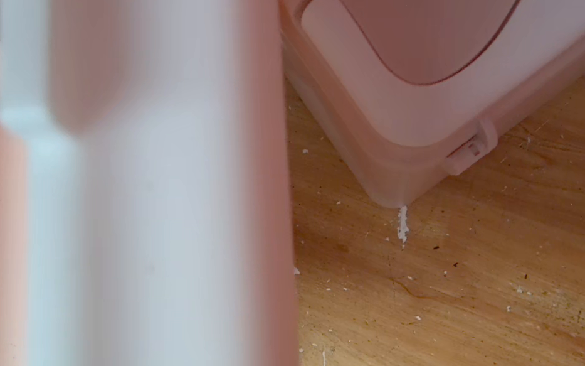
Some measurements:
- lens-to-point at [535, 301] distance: 287 mm
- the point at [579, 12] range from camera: 175 mm
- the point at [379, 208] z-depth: 321 mm
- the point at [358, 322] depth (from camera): 303 mm
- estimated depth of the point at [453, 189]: 315 mm
